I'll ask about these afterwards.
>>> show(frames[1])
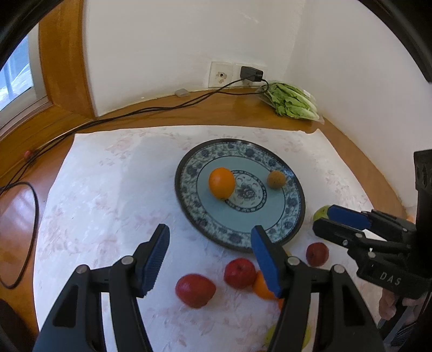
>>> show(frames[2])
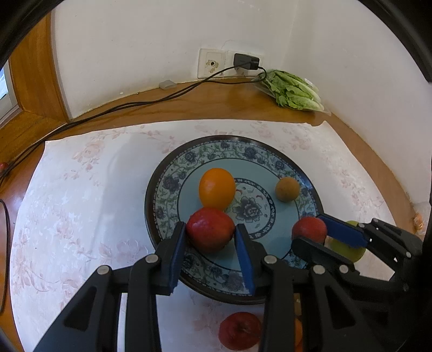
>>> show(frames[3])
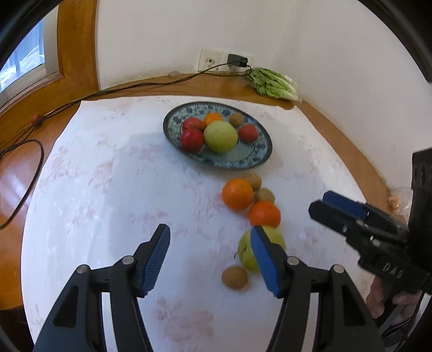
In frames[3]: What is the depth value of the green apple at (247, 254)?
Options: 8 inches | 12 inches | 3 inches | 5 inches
5 inches

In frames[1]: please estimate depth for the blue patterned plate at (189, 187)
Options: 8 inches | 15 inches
8 inches

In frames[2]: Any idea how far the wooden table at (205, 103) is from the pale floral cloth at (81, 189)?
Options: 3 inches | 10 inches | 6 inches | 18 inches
10 inches

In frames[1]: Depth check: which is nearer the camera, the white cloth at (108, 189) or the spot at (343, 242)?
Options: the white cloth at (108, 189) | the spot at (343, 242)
the spot at (343, 242)

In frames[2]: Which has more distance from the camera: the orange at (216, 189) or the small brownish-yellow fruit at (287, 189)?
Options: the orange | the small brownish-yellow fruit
the small brownish-yellow fruit

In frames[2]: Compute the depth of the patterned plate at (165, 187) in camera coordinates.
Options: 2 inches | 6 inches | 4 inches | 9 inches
6 inches

